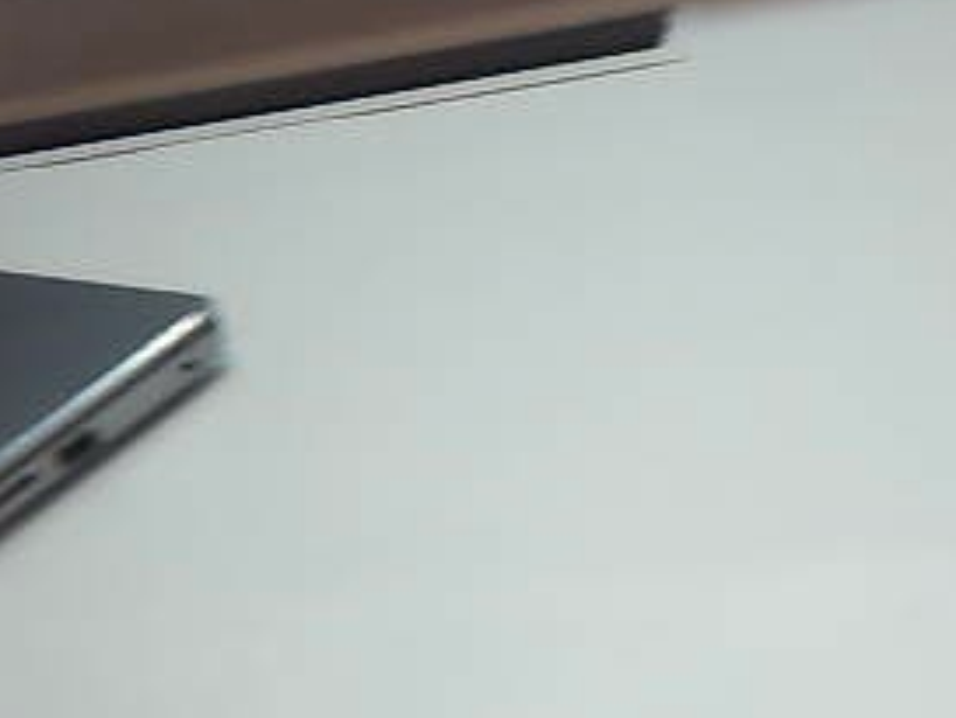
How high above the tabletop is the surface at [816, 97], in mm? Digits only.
0
